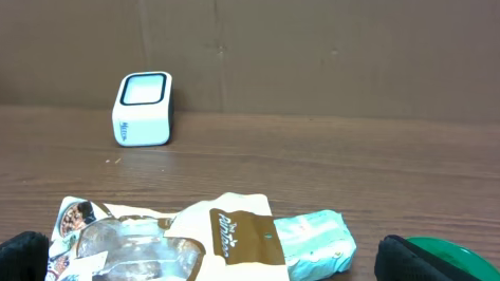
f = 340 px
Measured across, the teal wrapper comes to 0.06 meters.
